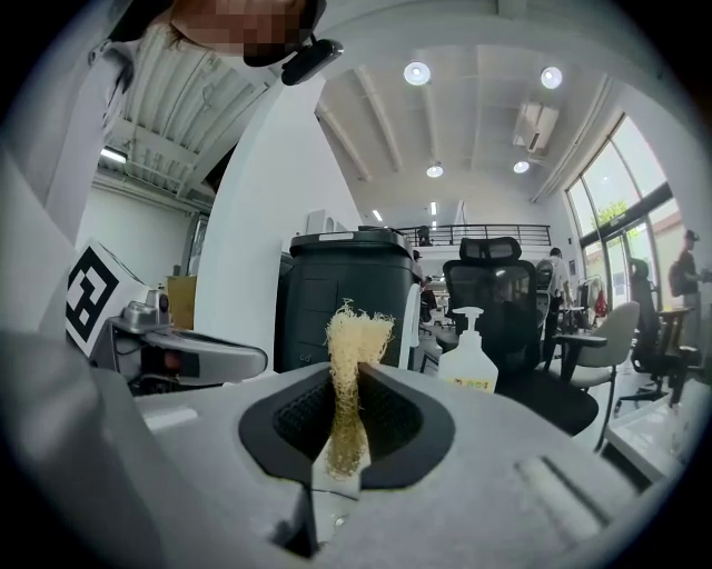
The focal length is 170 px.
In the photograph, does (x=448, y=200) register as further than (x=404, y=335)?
Yes

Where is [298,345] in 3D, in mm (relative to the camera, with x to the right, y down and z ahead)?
(-216, 257, 631)

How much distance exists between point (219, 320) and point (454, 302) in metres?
0.986

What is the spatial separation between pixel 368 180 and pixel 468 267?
6.170 m

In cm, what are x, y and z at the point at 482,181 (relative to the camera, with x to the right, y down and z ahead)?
(419.9, -322.7, 416.7)

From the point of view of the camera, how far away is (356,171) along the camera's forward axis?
213.74 inches

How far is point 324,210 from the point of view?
2058 millimetres

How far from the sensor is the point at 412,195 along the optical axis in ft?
17.704

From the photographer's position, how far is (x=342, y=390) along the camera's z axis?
91 mm

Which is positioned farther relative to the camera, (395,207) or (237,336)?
(395,207)

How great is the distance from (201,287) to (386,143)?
5838 millimetres

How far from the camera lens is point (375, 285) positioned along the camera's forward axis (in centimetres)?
58.1

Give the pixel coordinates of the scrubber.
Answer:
[353,368]

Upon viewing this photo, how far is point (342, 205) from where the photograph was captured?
2.899 metres

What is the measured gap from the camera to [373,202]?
612.3 centimetres

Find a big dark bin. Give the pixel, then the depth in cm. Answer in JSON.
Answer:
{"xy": [346, 295], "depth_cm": 59.8}

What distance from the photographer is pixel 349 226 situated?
3.036 m

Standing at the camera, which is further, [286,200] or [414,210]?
[414,210]

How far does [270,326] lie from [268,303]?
3.43 inches
